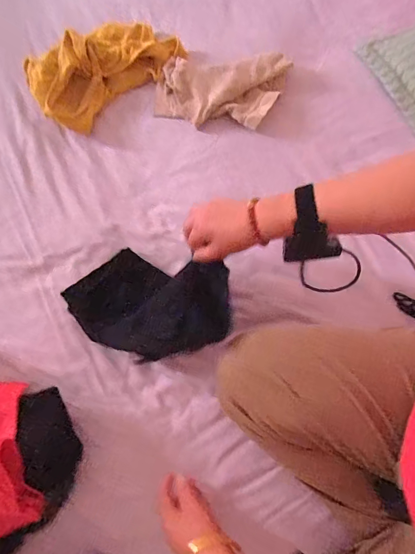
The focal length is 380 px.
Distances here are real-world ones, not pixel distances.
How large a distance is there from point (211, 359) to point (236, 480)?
0.564 feet

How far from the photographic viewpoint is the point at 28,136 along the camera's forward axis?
0.679 meters

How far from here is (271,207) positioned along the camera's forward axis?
1.442ft

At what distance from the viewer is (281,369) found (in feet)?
1.495

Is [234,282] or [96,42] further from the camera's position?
[96,42]

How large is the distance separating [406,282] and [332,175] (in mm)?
224

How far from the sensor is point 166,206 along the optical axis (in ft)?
2.152

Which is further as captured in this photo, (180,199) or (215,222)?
(180,199)

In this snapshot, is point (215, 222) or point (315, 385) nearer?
point (315, 385)

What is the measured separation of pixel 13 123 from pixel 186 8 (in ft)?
1.408

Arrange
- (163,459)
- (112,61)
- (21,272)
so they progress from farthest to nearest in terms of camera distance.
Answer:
1. (112,61)
2. (21,272)
3. (163,459)

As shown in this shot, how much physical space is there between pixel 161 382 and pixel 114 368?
0.075m

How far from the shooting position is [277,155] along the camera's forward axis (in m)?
0.682

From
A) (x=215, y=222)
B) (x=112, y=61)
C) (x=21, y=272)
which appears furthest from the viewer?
(x=112, y=61)

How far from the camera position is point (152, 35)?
72.9cm

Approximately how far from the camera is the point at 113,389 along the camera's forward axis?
56.3 centimetres

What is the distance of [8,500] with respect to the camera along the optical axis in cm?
42.5

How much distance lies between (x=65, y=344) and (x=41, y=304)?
0.243 feet

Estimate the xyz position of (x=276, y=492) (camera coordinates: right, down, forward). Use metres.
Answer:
(0.098, 0.303, 0.537)

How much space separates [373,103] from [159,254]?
19.29 inches

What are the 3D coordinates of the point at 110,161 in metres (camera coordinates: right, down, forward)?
(-0.171, -0.205, 0.676)

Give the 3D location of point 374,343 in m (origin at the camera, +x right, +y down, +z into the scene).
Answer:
(0.205, 0.082, 0.468)

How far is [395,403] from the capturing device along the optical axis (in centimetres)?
43.0
